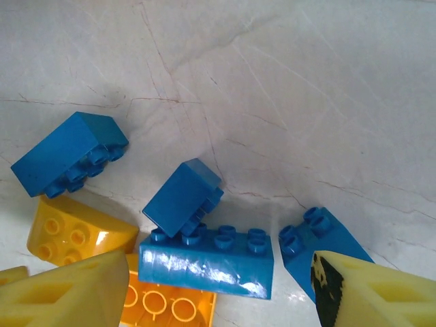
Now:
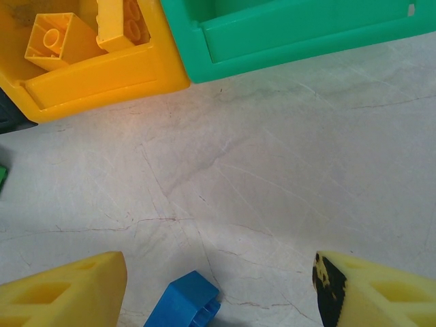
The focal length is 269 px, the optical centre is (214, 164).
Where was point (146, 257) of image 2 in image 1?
[140, 140]
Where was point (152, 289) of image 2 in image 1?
[145, 174]
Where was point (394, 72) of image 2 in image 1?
out of view
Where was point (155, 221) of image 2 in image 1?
[154, 101]
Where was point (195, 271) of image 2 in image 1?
[196, 158]
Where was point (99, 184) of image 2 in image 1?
[80, 49]
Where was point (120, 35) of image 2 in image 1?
out of view
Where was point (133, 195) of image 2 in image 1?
[126, 67]
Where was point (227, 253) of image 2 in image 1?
[235, 143]
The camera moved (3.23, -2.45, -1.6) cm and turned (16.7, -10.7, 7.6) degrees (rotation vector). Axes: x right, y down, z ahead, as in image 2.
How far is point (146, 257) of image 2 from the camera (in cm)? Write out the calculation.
Same point in image 1: (140, 140)
Lens distortion: small
Corrected for the turn = (140, 140) rotated by (-16.7, 10.7, -7.6) degrees = (194, 225)
Shift in x = 194 − 146 = 48 px
Pixels from centre = 194 − 214 = -20 px
Depth = (focal length × move right − pixels from centre × move ahead) ÷ shift = (269 × 3.23 − (-20) × (-1.6)) ÷ 48 = (868.87 − 32) ÷ 48 = 836.87 ÷ 48 = 17.4 cm
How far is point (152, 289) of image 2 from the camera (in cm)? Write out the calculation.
Same point in image 1: (145, 174)
Lens distortion: small
Corrected for the turn = (145, 174) rotated by (-16.7, 10.7, -7.6) degrees = (202, 260)
Shift in x = 202 − 152 = 50 px
Pixels from centre = 202 − 214 = -12 px
Depth = (focal length × move right − pixels from centre × move ahead) ÷ shift = (269 × 3.23 − (-12) × (-1.6)) ÷ 50 = (868.87 − 19.2) ÷ 50 = 849.67 ÷ 50 = 17.0 cm
